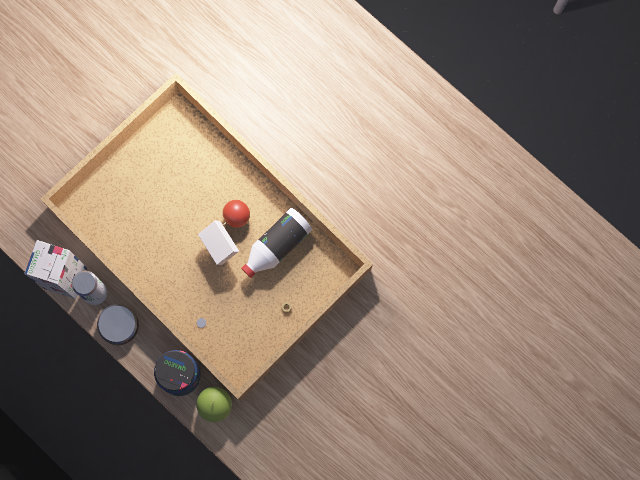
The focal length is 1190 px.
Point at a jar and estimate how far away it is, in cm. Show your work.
Position in the image: (177, 373)
Edge pixels: (160, 357), (193, 389)
Span in pixels = sqrt((193 - 160)^2 + (389 - 357)^2) = 46 px
Physical span ≈ 9.6 cm
Distance = focal length * physical span / span in pixels = 1190 * 9.6 / 46 = 248.3 cm
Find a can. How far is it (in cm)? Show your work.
Position in the image: (117, 324)
Edge pixels: (103, 310), (132, 339)
Span in pixels = sqrt((132 - 103)^2 + (339 - 310)^2) = 41 px
Physical span ≈ 8.8 cm
Distance = focal length * physical span / span in pixels = 1190 * 8.8 / 41 = 255.4 cm
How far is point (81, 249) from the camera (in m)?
2.592
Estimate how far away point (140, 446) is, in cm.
338.6
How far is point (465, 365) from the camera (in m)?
2.552
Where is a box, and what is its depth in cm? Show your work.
Position in the image: (218, 242)
Edge pixels: (208, 226), (228, 258)
Span in pixels = sqrt((228 - 208)^2 + (258 - 226)^2) = 38 px
Physical span ≈ 8.3 cm
Distance = focal length * physical span / span in pixels = 1190 * 8.3 / 38 = 259.9 cm
